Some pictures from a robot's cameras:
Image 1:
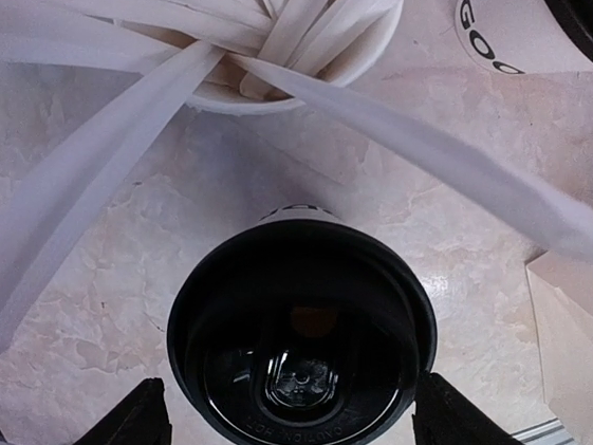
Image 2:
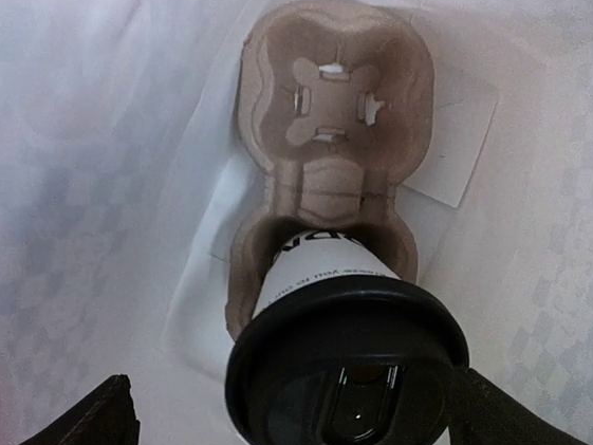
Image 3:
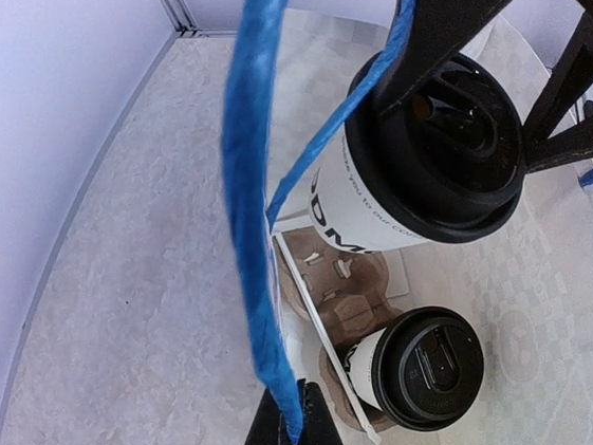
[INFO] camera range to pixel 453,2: 7.3 centimetres
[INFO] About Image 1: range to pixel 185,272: 22.6 centimetres
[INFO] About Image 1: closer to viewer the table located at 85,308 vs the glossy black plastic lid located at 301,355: the glossy black plastic lid
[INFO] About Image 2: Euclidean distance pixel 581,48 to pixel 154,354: 40.8 centimetres
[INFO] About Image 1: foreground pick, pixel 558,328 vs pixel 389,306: pixel 389,306
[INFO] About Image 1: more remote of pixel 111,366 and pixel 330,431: pixel 111,366
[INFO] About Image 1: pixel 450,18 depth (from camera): 18.9 centimetres
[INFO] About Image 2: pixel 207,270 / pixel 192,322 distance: 4.3 centimetres
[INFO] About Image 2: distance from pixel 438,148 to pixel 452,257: 7.3 centimetres
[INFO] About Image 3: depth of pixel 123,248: 47.5 centimetres
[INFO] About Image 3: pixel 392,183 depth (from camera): 13.2 centimetres
